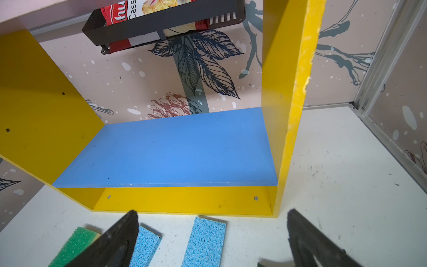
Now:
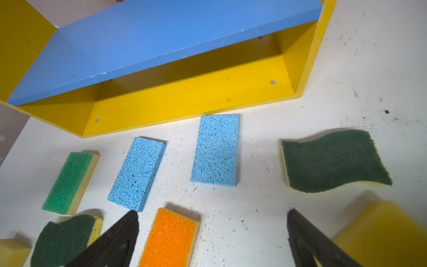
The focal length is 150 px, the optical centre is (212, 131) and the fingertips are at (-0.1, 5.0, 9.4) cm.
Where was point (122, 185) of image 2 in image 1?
out of view
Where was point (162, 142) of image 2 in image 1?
[158, 236]
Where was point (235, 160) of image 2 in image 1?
out of view
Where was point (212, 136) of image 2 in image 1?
[201, 241]
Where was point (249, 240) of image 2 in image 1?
out of view
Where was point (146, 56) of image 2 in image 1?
[162, 180]
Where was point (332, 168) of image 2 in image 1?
out of view
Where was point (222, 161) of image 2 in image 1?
out of view
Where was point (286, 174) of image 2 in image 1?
out of view
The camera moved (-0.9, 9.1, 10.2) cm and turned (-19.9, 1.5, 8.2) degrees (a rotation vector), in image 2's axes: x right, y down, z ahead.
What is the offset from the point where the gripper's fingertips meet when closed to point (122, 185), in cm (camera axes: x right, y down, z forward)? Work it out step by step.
Match in image 1: out of view, so can't triangulate
Depth by eye: about 27.8 cm
Right of the camera: about -16.7 cm
Down from the camera: about 9.4 cm
From the fingertips = (right, down, depth) - fingertips = (-16.7, 9.4, 27.8) - (-0.1, 5.0, 9.4) = (-16.6, 4.4, 18.4) cm
Would closing now pinch that exact spot? no
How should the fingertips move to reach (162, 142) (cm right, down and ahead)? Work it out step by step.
Match in image 1: (158, 236)
Lens distortion: small, but non-square pixels can throw off triangulation
Depth by eye: about 29.7 cm
Right of the camera = (x - centre x) * depth / focal length = (162 - 212) * 29.7 / 150 = -9.9 cm
Down from the camera = (y - centre y) * depth / focal length = (142 - 131) * 29.7 / 150 = 2.2 cm
From the fingertips = (right, down, depth) - fingertips = (-9.9, 2.2, 29.7) - (-0.1, 5.0, 9.4) = (-9.8, -2.8, 20.3) cm
Would closing now pinch that exact spot? no
